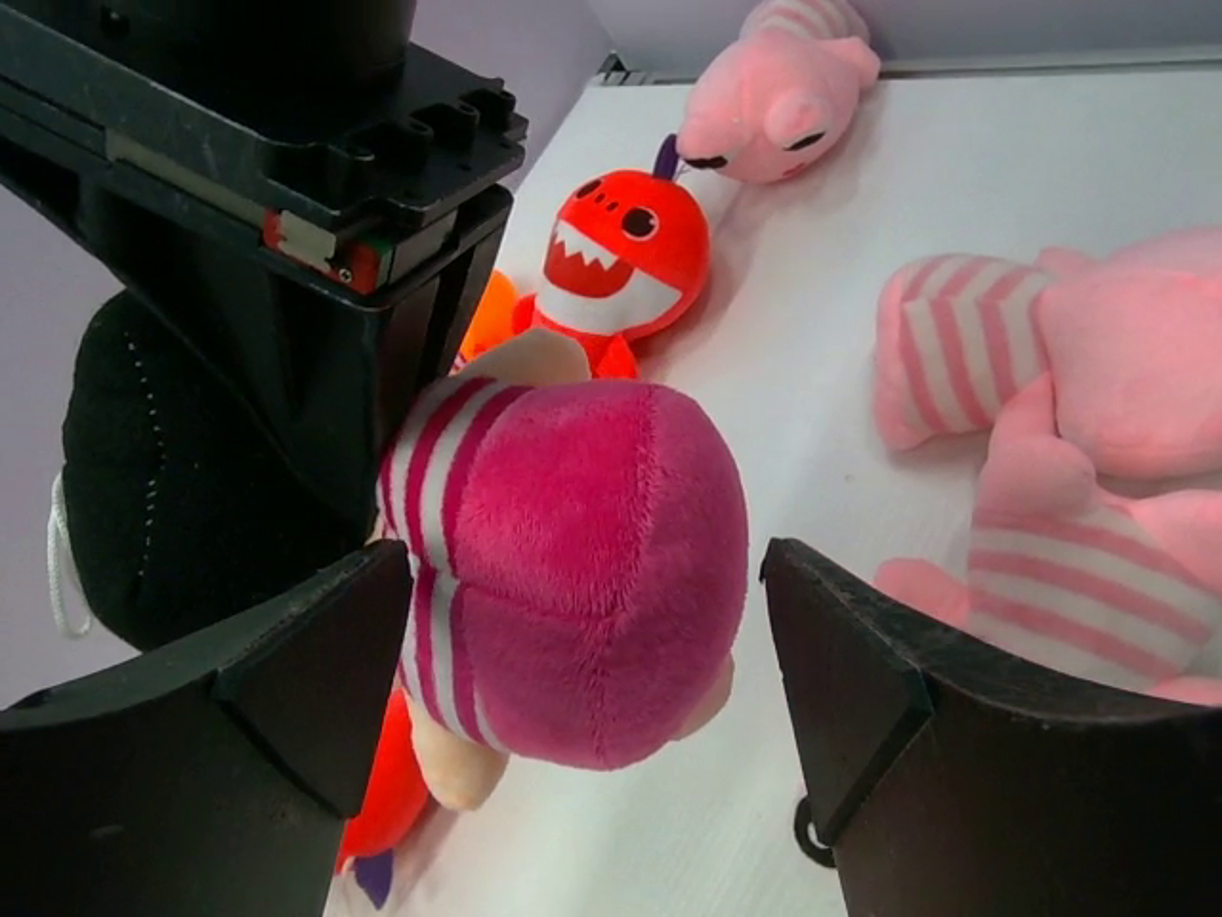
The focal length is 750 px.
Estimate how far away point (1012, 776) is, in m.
0.06
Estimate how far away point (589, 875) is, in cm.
39.0
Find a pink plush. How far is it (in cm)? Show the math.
Location: (774, 104)
Edge pixels: (726, 50), (837, 138)
Apparent span = √((837 - 726)² + (138 - 50)²) = 142 px
True span ≈ 9.4 cm
Distance from the camera = focal length · true span / apparent span = 750 · 9.4 / 142 = 49.6 cm
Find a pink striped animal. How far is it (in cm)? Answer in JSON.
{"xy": [1079, 354], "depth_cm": 29.9}
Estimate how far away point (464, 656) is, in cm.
15.5
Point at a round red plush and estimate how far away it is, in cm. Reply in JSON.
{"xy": [396, 797], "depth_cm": 41.8}
